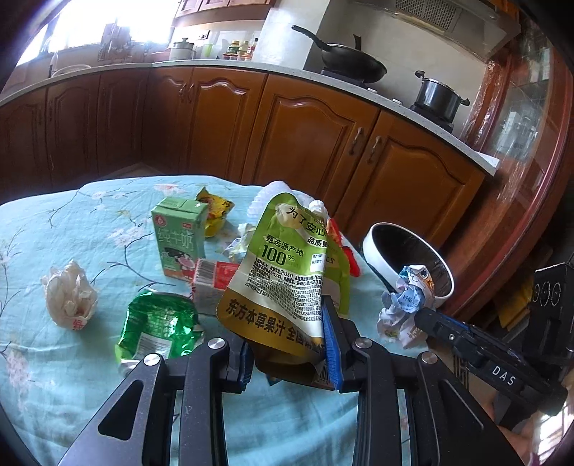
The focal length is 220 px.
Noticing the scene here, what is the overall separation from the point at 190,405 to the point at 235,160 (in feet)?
3.340

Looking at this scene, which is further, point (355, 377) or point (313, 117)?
point (313, 117)

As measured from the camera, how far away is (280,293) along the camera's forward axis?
107 millimetres

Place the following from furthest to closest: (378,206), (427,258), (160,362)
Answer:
(378,206) > (427,258) > (160,362)

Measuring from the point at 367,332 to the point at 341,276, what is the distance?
11.7 centimetres

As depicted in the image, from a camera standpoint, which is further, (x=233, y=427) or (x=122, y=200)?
(x=122, y=200)

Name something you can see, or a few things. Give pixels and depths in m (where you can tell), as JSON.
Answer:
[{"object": "crushed green can", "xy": [158, 323], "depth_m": 0.147}, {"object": "crumpled tissue", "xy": [70, 298]}, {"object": "green milk carton", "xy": [177, 237], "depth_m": 0.186}, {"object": "teal flowered tablecloth", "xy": [89, 223]}]

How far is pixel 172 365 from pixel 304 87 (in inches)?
34.19

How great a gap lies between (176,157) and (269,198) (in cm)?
108.1

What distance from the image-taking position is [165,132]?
3.315ft

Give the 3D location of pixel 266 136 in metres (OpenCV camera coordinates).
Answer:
(-0.102, -0.448, 0.823)

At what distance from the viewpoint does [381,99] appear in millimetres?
565

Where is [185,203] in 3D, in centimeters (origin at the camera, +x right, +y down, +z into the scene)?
(-9.9, -4.0, 18.7)

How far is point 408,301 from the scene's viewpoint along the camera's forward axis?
155mm

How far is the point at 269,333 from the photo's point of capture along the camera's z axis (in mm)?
86

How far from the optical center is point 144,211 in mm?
280

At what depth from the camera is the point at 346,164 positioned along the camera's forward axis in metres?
0.757

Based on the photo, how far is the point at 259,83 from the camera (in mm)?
707
